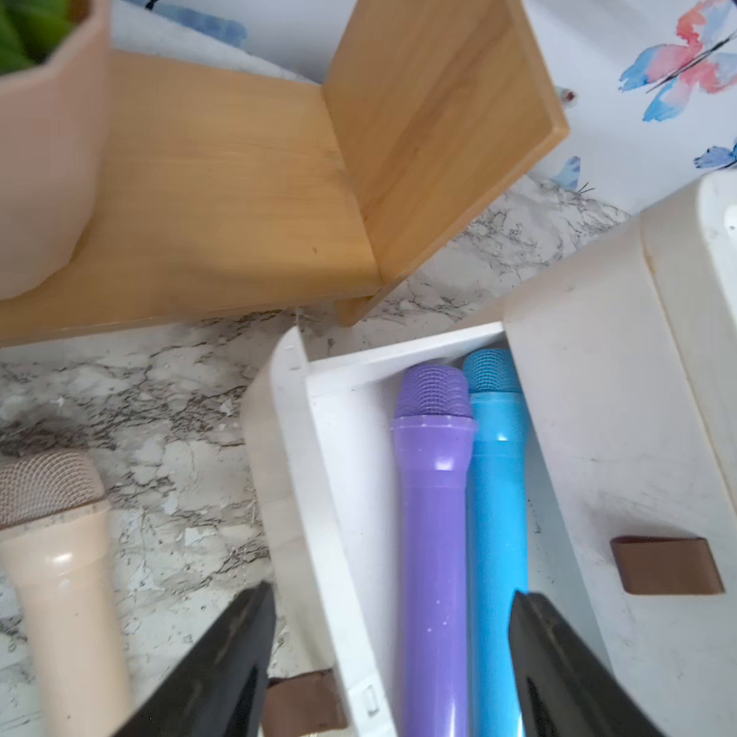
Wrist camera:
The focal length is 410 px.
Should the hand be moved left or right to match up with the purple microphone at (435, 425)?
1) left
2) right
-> 2) right
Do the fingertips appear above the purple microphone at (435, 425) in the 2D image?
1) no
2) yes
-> 1) no
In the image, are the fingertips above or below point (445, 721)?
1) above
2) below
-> 1) above
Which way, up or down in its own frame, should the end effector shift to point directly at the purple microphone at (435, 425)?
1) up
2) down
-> 2) down
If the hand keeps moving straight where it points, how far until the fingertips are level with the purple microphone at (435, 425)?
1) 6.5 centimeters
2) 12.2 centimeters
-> 2) 12.2 centimeters
